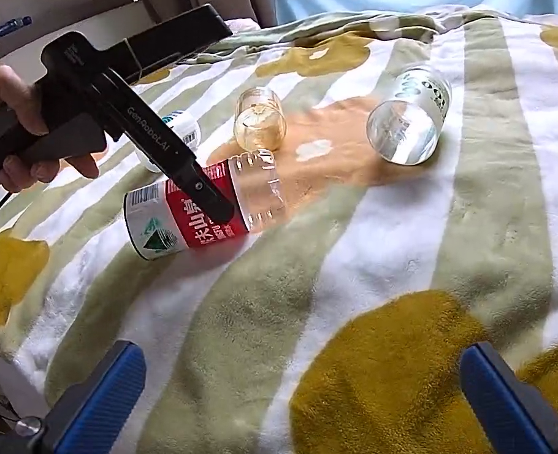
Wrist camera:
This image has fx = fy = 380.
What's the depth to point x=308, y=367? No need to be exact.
194 mm.
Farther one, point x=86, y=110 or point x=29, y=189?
Point x=29, y=189.
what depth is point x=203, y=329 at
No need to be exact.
232 mm.
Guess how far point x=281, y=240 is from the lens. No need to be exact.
278 mm.
